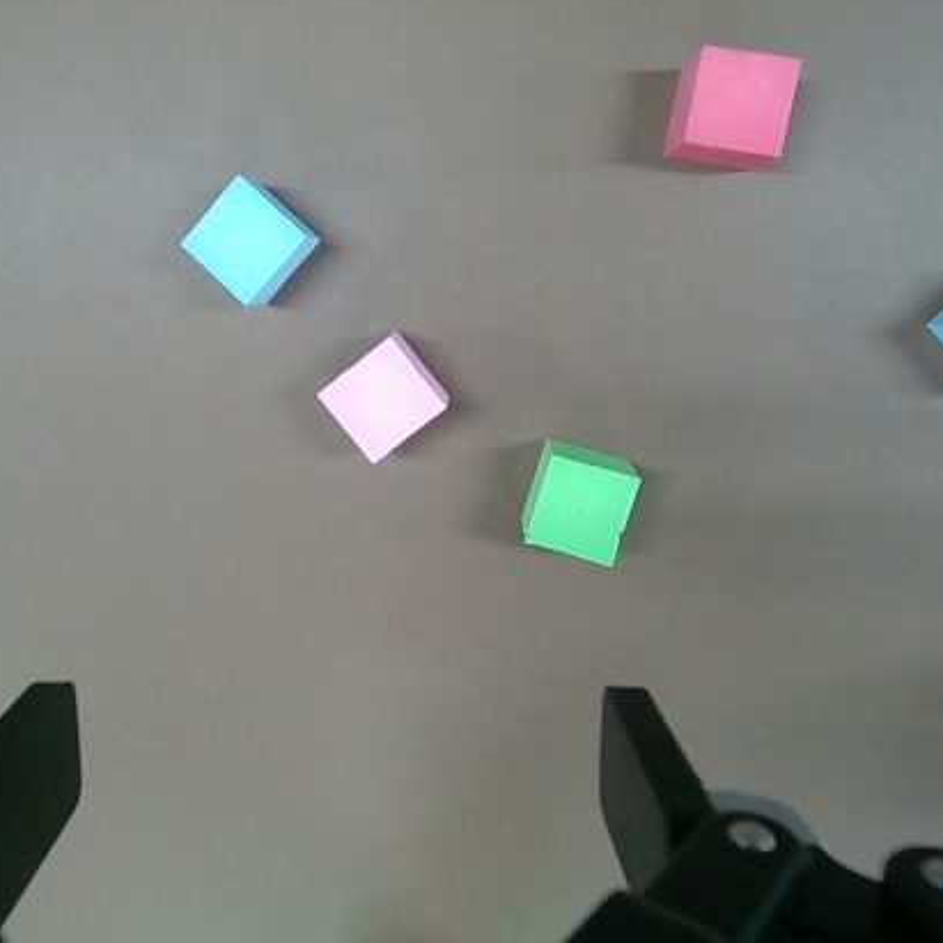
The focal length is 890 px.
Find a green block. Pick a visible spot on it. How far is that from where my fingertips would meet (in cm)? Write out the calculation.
Where the fingertips would meet: pixel (339, 738), depth ≈ 16.4 cm
Green block: pixel (583, 489), depth ≈ 57.5 cm
Ahead = object depth − fingertip depth = 57.5 − 16.4 = 41.1 cm
Right of the fingertips ≈ 13.2 cm
Down from the fingertips ≈ -0.6 cm
Straight-line distance = √(ahead² + right² + down²) = √(41.1² + 13.2² + (-0.6)²) = 43.2 cm
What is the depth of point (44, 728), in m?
0.137
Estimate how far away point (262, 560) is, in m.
0.662
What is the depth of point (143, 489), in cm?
66.2
